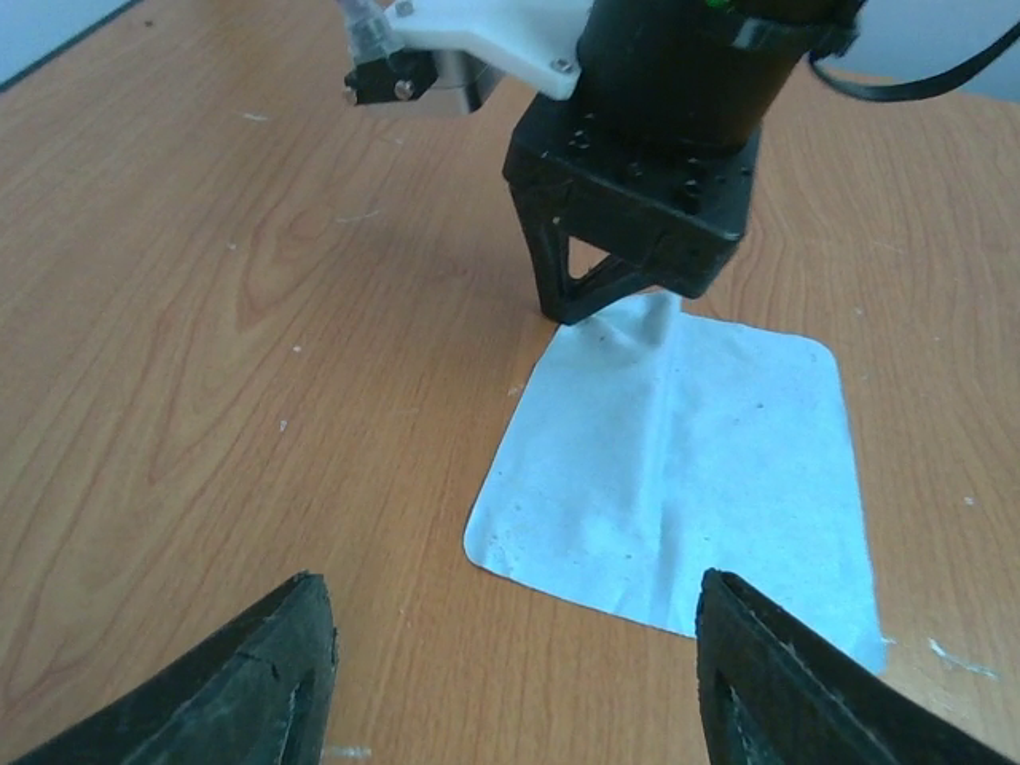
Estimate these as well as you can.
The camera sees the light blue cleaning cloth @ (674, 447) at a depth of 22.9 cm.
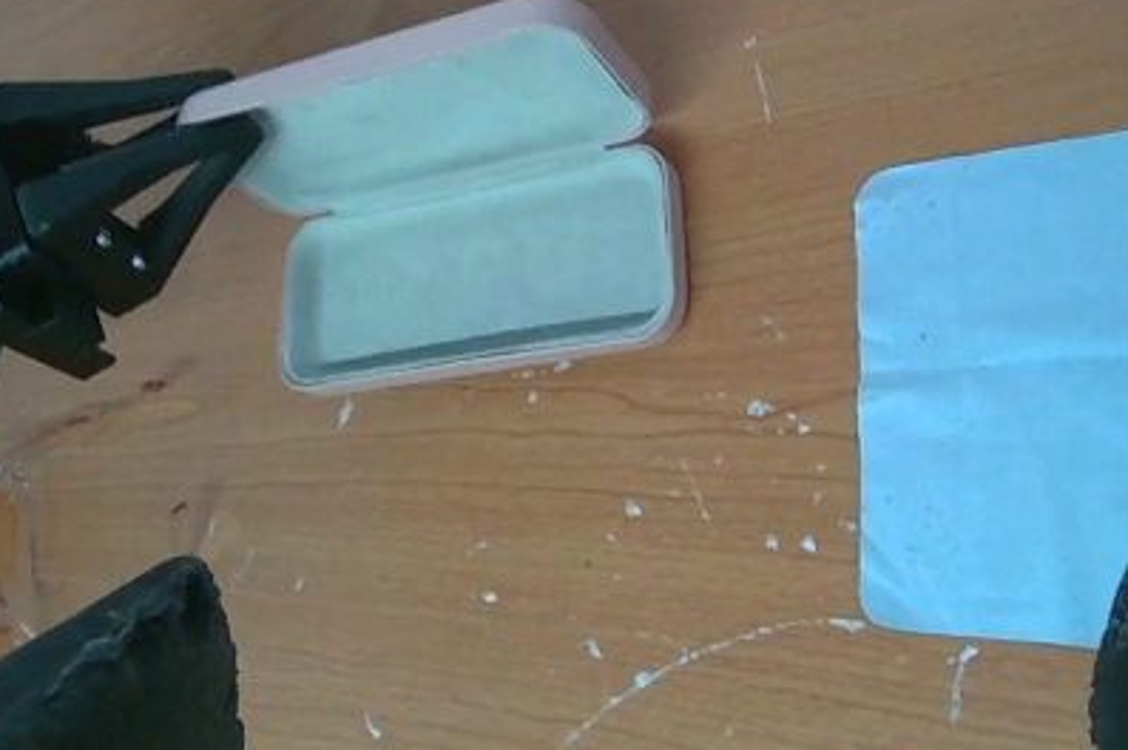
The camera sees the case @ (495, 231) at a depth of 42.4 cm.
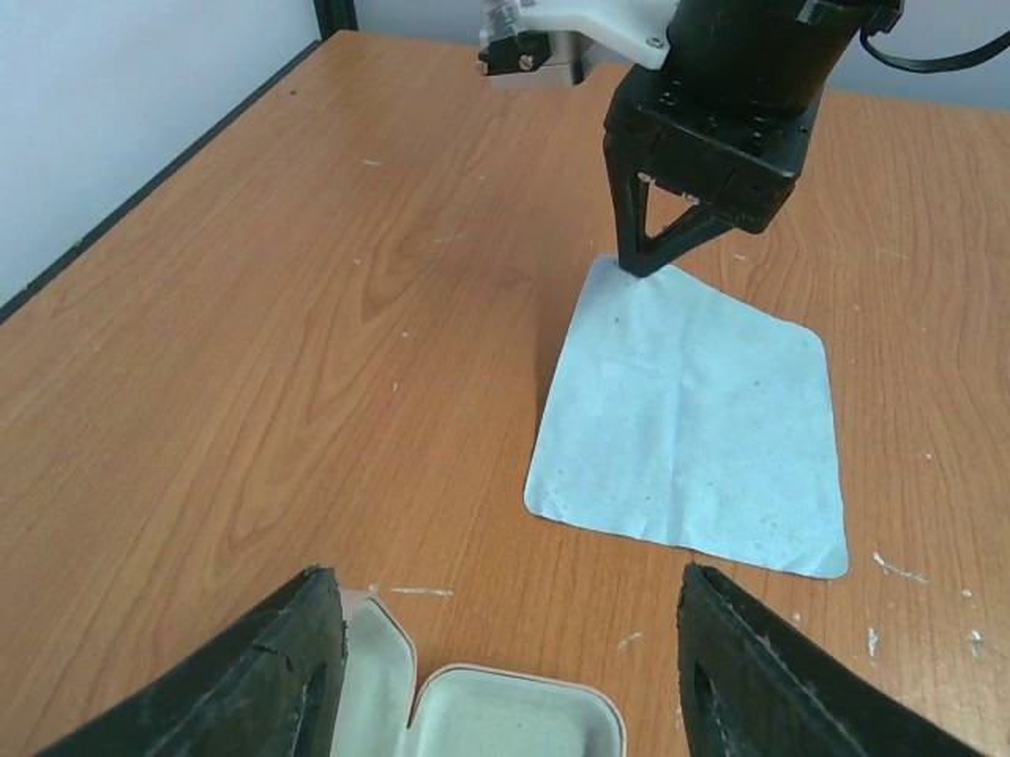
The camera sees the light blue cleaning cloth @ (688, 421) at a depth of 29.2 cm.
